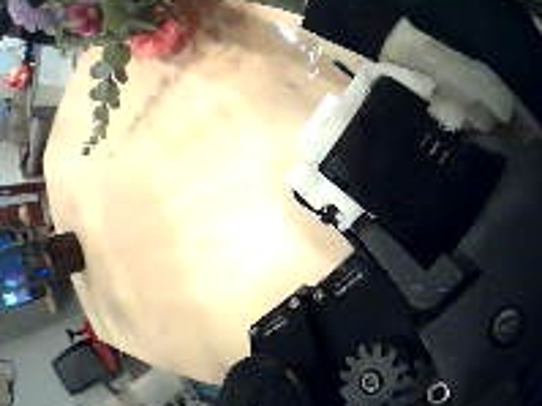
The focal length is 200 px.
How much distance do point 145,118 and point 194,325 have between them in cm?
29.7

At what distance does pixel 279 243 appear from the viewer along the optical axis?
0.188 m

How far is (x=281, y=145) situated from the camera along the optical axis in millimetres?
170

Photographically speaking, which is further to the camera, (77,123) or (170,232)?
(77,123)

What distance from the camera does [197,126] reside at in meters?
0.196

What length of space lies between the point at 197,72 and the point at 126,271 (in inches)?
13.67

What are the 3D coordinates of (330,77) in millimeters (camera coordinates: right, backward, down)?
(51, -144, -97)

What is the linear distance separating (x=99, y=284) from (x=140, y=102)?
45.7cm

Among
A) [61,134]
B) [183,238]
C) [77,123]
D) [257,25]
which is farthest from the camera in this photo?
[61,134]

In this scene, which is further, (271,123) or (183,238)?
(183,238)

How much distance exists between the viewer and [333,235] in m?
0.170

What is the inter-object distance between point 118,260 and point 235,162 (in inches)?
12.35

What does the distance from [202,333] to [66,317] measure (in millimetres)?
2801

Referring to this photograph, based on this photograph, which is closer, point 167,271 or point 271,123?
point 271,123

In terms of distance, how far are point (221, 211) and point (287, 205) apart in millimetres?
68

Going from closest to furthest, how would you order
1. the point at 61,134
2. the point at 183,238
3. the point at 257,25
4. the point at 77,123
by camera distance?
the point at 257,25, the point at 183,238, the point at 77,123, the point at 61,134

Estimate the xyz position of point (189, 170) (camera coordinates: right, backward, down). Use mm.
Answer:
(-89, -210, -35)

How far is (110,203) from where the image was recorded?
290 millimetres

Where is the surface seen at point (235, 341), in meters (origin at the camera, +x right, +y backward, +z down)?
(-0.038, -0.234, 0.178)

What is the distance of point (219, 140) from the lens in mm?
190

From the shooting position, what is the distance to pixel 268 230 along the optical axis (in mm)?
189

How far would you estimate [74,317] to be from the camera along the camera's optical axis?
155.9 cm

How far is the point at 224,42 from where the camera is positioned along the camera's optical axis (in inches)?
6.53
